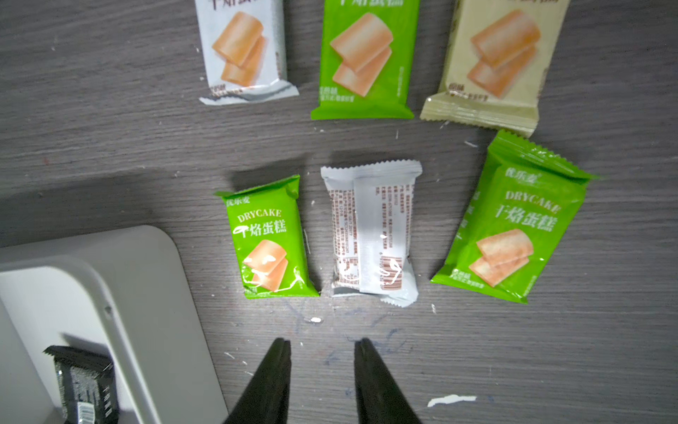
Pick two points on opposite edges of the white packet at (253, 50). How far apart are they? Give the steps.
True span ≈ 4.4 cm
Edges: (202, 52), (285, 49)
Span in pixels = √((285 - 202)² + (52 - 49)²) = 83 px
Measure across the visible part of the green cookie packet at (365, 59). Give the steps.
True span ≈ 4.4 cm
Edges: (321, 57), (412, 62)
Span in pixels = √((412 - 321)² + (62 - 57)²) = 91 px
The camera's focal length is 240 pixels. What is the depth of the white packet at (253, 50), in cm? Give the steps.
Distance from the camera = focal length × true span / span in pixels = 240 × 4.4 / 83 = 12.7 cm
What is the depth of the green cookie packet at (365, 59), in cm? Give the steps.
Distance from the camera = focal length × true span / span in pixels = 240 × 4.4 / 91 = 11.6 cm
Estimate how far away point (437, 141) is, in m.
0.134
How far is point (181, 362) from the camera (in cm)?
16.4
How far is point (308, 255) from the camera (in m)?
0.162
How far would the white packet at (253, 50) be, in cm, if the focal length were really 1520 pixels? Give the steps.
Distance from the camera = focal length × true span / span in pixels = 1520 × 4.4 / 83 = 80.6 cm
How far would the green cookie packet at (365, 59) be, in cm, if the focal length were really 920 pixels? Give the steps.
Distance from the camera = focal length × true span / span in pixels = 920 × 4.4 / 91 = 44.5 cm
